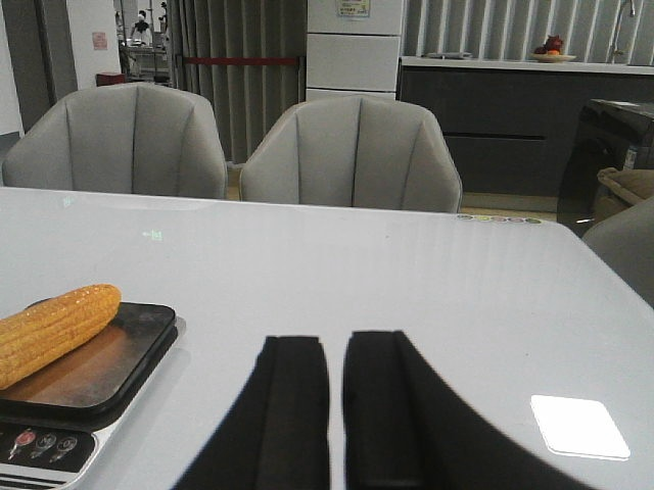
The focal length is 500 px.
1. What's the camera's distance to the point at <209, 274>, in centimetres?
Close to 62.2 cm.
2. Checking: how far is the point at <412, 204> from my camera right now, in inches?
About 43.8 in from the camera.
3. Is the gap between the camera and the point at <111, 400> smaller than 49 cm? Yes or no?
yes
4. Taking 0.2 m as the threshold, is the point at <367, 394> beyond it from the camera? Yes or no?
no
